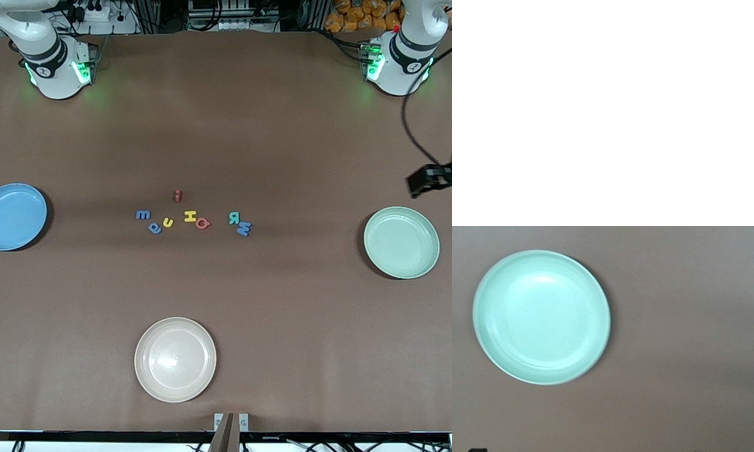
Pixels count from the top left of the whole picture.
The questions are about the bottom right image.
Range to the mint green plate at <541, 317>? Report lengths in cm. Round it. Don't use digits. Fifty-three centimetres.
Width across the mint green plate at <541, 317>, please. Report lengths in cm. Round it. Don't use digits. Twenty centimetres.
